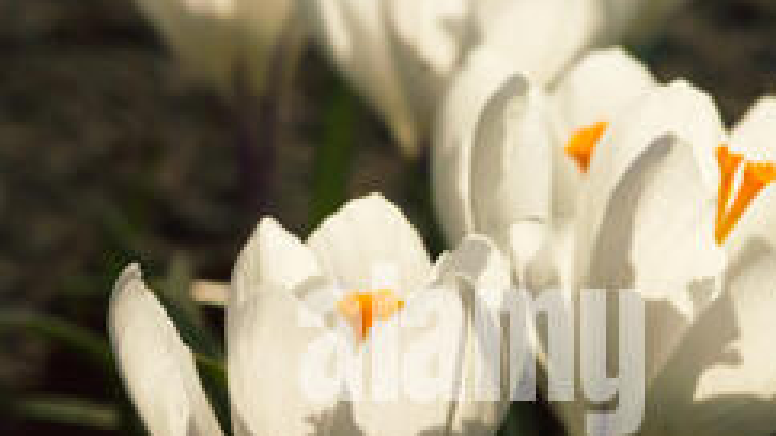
The range from the camera to the flower center at (742, 193) is 406 mm.
